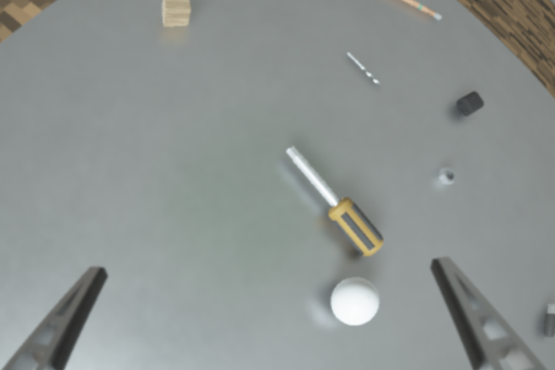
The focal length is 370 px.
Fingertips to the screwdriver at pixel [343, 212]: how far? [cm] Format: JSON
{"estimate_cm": 23.7}
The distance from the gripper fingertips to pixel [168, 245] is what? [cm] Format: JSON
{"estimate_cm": 21.6}
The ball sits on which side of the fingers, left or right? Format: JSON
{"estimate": "right"}
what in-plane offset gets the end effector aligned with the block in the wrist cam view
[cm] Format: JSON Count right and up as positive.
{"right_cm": -11.0, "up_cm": 6.9}
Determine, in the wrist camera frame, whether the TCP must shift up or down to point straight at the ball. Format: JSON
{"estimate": "down"}
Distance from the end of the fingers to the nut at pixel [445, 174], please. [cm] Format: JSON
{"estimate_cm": 36.9}
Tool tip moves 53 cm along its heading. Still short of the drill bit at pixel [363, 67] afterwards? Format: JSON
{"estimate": false}
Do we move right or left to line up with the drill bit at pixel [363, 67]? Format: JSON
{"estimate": "right"}
